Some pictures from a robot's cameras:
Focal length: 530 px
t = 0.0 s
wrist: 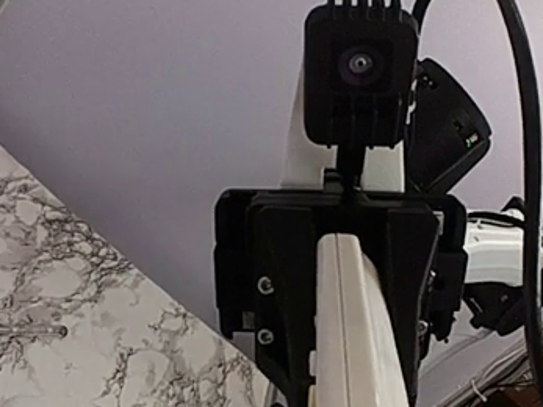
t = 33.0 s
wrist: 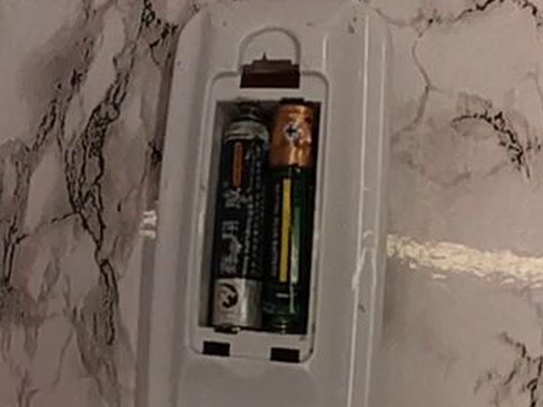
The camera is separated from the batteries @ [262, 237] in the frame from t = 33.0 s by 102 millimeters.
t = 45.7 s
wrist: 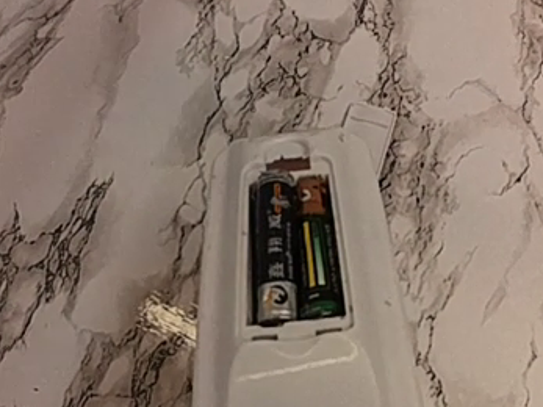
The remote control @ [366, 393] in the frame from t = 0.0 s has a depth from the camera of 104 millimeters.
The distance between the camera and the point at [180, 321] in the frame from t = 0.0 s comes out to 756 millimeters.
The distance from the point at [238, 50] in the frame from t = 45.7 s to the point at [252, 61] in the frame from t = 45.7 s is 12 millimeters.
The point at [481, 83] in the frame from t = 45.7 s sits 266 millimeters from the camera.
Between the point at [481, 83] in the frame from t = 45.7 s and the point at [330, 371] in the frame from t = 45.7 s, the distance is 219 millimeters.
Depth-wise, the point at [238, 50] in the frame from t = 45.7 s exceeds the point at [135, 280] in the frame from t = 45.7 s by 53 millimeters.
